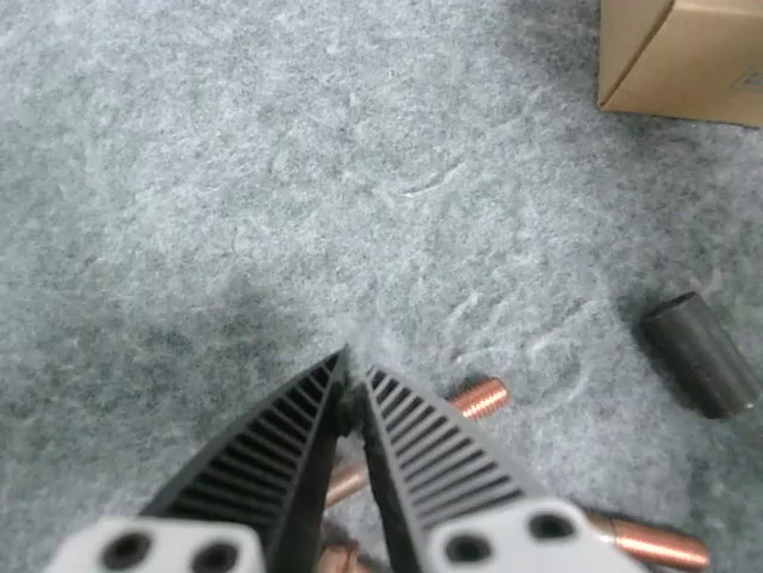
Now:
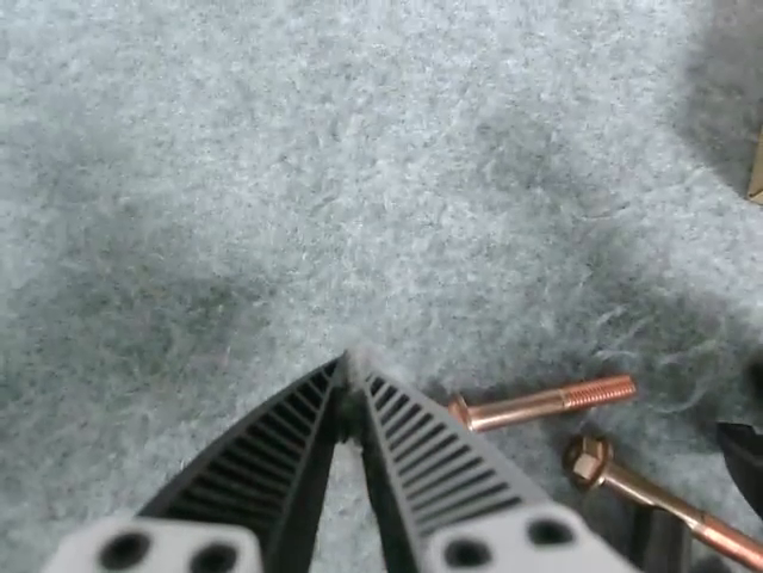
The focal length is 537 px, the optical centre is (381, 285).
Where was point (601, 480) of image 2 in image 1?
hidden
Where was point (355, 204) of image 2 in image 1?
[124, 254]
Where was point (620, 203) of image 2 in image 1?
[449, 161]
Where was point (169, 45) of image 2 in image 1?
out of view
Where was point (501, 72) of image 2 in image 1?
[272, 32]
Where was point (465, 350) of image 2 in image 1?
hidden
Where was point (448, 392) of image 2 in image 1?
hidden
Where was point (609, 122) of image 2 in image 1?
[417, 61]
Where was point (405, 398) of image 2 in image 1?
on the gripper
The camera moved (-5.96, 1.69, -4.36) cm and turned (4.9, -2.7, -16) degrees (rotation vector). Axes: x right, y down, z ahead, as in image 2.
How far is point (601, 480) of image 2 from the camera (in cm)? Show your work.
Same point in image 1: hidden, so can't triangulate
Depth by eye: about 18.2 cm
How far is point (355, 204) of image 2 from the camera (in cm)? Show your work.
Same point in image 1: (124, 254)
Lens distortion: small
Without the rotation = (124, 254) rotated by (-4.9, 2.7, 16) degrees = (167, 235)
Parallax in x = 167 - 355 = -188 px
Pixels from centre = 167 - 381 = -214 px
Depth = (focal length * move right - pixels from centre * move ahead) / parallax = (537 * (-5.96) - (-214) * (-4.36)) / (-188) = (-3200.52 - 933.04) / (-188) = -4133.56 / (-188) = 22.0 cm
